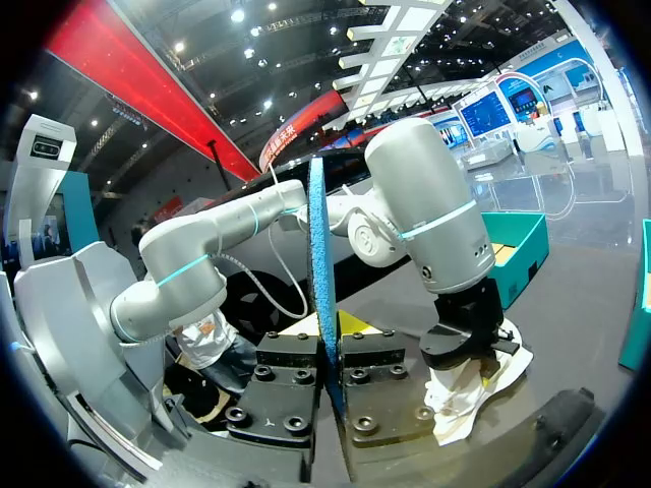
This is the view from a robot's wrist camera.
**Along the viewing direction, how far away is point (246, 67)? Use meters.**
About 3.947 m.

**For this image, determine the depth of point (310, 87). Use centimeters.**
It's roughly 572.2 cm from the lens.

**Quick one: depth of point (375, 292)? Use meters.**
Roughly 0.928 m.

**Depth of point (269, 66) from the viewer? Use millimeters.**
It's roughly 4241 mm from the lens.

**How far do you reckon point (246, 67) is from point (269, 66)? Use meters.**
It comes to 0.614 m.

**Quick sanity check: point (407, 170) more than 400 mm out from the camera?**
no

